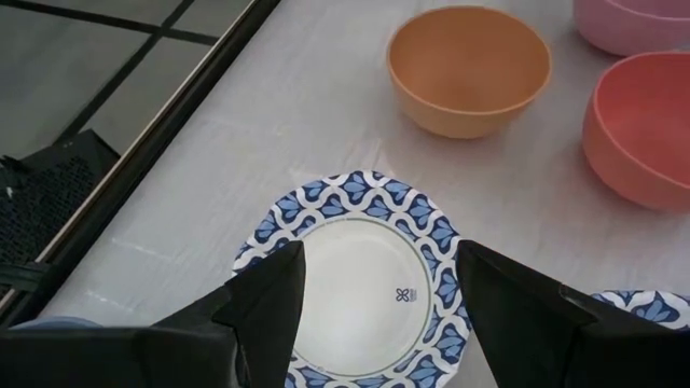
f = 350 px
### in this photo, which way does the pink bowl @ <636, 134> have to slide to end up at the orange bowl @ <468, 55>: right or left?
Left

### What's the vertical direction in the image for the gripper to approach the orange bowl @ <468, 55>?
Up

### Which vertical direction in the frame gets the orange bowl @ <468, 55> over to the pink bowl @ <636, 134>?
Down

